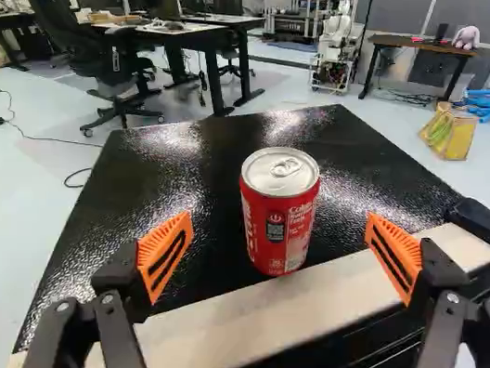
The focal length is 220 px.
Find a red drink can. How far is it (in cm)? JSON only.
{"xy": [279, 207], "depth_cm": 14.1}
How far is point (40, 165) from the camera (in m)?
1.50
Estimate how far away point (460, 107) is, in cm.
245.9
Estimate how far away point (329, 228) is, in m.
0.25
